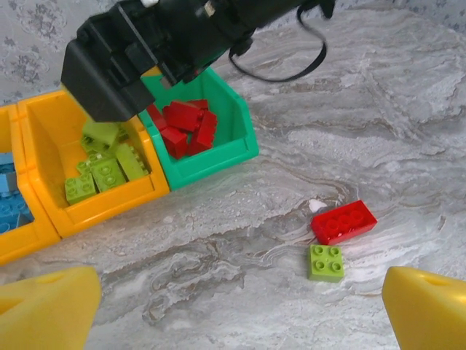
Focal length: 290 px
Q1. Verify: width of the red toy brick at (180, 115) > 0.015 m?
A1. yes

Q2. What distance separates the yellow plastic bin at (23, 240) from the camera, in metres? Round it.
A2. about 0.28 m

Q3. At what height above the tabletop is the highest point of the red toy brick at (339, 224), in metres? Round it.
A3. about 0.02 m

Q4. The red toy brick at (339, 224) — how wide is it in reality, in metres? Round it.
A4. about 0.04 m

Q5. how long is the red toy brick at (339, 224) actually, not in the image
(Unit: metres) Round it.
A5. about 0.07 m

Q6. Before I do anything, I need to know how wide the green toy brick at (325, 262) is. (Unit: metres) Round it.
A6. about 0.03 m

